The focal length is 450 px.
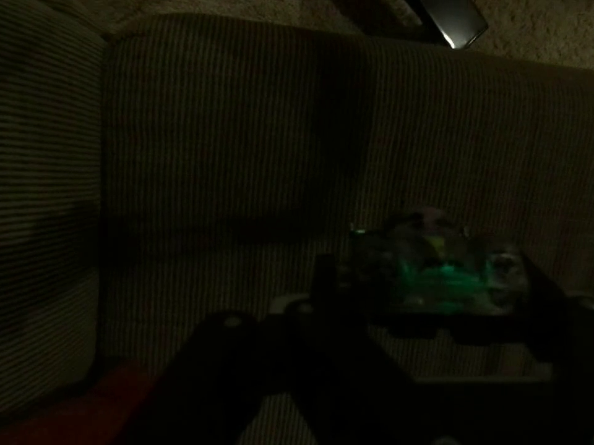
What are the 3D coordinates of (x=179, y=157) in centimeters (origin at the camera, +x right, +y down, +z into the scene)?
(-10.2, -5.7, 40.9)

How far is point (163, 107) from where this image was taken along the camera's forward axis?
1.308 feet

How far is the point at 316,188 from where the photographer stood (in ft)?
1.386

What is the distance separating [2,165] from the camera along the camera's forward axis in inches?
12.01

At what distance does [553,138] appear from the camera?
42.1 cm

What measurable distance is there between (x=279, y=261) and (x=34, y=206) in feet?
0.660

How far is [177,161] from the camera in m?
0.409

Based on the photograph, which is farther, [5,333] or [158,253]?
[158,253]

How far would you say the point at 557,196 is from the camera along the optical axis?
43.2cm

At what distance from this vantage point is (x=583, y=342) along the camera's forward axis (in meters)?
0.093

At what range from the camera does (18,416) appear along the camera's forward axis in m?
0.339

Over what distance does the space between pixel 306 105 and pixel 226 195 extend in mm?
109

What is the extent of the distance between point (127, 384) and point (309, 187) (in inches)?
8.82

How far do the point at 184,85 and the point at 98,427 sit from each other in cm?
27.0

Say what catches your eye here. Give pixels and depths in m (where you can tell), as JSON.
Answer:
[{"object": "sofa", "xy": [218, 143], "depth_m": 0.408}, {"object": "car", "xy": [444, 275]}]

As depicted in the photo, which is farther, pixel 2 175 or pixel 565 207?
pixel 565 207

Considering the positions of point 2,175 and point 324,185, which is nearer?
point 2,175

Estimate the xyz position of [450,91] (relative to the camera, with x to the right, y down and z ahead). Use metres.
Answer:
(0.141, -0.121, 0.407)
